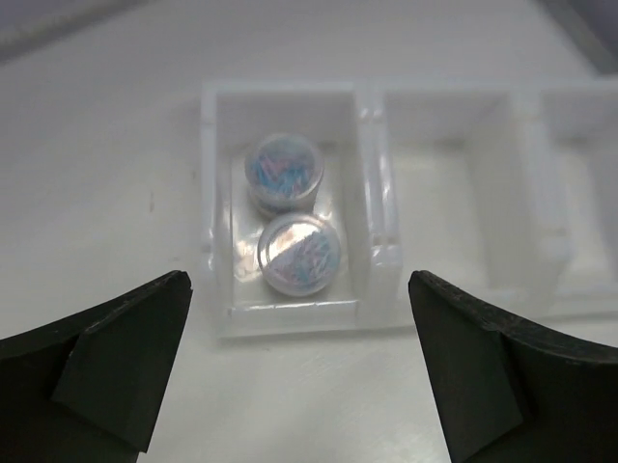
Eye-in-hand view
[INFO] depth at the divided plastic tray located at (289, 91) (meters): 0.257
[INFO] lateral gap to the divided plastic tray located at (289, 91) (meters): left: 0.009
